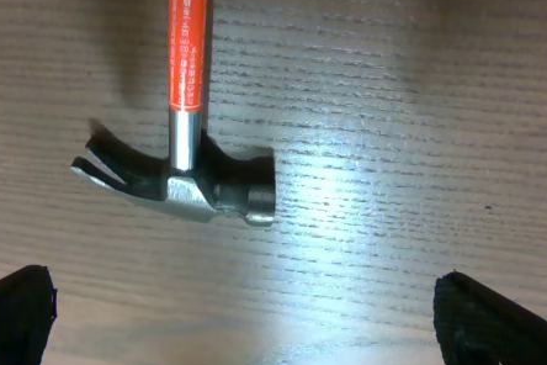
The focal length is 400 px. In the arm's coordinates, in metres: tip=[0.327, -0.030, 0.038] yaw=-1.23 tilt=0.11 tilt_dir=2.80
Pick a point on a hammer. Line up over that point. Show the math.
Hammer: at (197, 185)
Going straight down, the gripper lands at: (251, 194)
Error right in the picture ≈ -0.017 m
Error up in the picture ≈ 0.004 m
Picture right, in the arm's axes = (cos(yaw), sin(yaw)) = (cos(-1.23), sin(-1.23)) = (0.334, -0.942)
Picture up, in the arm's axes = (-sin(yaw), cos(yaw)) = (0.942, 0.334)
Move = error right × picture right + error up × picture up = -0.017 × (0.334, -0.942) + 0.004 × (0.942, 0.334) = (-0.002, 0.017) m
New position = tip + move = (0.327, -0.030) + (-0.002, 0.017) = (0.325, -0.013) m
Distance to move = √((-0.002)² + 0.017²) = 0.017 m
Already lined up (within 0.02 m)? 0.017 < 0.02, so yes
